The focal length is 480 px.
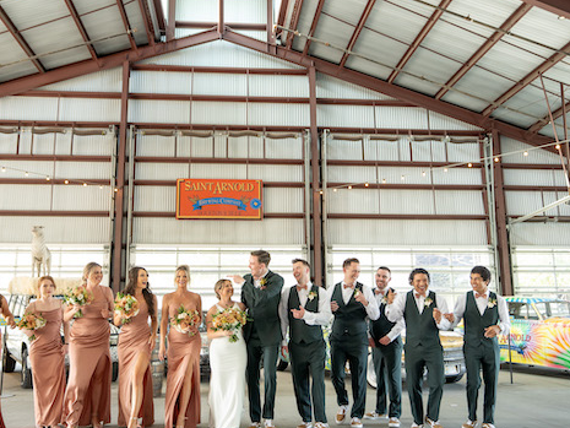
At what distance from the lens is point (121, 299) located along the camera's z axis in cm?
459

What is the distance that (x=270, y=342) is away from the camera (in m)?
4.63

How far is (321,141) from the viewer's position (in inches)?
633

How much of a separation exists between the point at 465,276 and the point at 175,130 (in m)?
10.6

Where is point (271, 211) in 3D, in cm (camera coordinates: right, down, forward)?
(-45, -7, 1534)

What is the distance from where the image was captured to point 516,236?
16283 mm

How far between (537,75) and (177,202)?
11.0 meters

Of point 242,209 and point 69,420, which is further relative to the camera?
point 242,209

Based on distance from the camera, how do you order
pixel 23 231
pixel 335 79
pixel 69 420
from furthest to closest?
pixel 335 79 → pixel 23 231 → pixel 69 420

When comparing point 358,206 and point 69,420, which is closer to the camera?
point 69,420

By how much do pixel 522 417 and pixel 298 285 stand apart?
10.5 ft

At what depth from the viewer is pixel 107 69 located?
15778mm

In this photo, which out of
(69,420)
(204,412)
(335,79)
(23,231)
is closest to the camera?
(69,420)

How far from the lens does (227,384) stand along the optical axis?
4.60 meters

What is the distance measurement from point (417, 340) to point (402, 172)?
12.0 meters

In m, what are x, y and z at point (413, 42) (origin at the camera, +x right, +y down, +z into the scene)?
(3.75, -5.02, 14.43)

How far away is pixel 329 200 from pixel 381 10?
5.75m

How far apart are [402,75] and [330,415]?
43.1ft

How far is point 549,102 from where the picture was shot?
594 inches

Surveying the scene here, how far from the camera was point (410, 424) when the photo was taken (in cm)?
511

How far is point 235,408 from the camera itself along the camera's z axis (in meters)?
4.55

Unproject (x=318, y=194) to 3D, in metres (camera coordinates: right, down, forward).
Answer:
(1.04, -0.62, 15.39)

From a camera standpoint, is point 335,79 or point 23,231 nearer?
point 23,231
